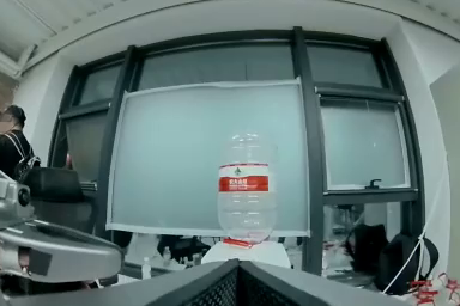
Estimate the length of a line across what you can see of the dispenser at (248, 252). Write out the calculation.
Physical span: about 27.5 cm
Endpoints: (210, 250), (288, 255)
Span in pixels = sqrt((288 - 210)^2 + (255 - 250)^2) = 78 px
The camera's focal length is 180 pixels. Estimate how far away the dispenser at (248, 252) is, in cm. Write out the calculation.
Depth = focal length * physical span / span in pixels = 180 * 27.5 / 78 = 63.5 cm
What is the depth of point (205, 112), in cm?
137.1
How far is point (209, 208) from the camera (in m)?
1.283
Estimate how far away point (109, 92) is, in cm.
159.6
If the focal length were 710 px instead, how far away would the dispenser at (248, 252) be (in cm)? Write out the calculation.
Depth = focal length * physical span / span in pixels = 710 * 27.5 / 78 = 250.3 cm
